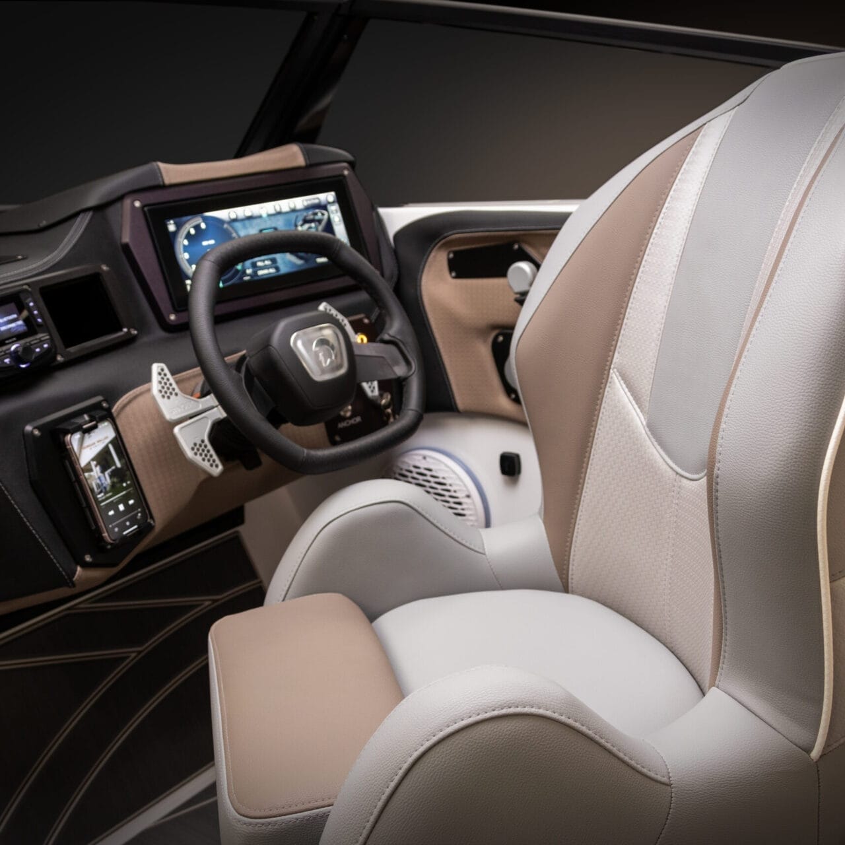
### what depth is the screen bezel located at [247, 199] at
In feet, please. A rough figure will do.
6 feet

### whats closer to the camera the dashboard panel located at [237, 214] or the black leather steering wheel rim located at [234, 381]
the black leather steering wheel rim

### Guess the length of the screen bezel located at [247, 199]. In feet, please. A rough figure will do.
1 foot

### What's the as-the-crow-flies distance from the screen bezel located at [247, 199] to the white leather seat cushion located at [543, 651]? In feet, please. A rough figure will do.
3 feet

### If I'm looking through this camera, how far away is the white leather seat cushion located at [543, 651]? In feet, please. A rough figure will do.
5 feet

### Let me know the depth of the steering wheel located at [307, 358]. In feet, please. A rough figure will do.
5 feet

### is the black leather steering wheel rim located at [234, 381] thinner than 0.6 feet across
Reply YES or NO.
NO

